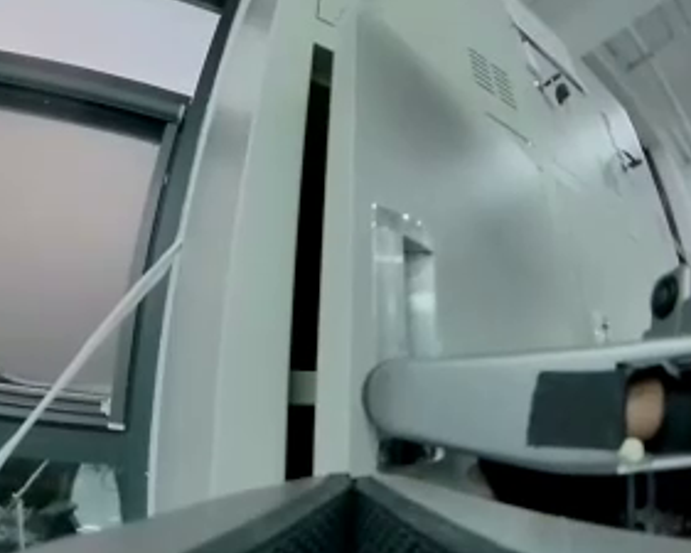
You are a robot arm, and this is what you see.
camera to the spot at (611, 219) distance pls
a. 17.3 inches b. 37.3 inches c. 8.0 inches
a
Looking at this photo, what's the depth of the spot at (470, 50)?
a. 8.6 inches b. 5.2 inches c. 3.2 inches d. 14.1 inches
d
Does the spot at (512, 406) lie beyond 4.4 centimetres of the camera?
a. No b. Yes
b
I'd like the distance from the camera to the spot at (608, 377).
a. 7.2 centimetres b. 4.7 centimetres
a
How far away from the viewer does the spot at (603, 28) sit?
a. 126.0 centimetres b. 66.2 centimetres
a
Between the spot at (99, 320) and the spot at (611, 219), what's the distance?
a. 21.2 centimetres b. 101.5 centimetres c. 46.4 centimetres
b
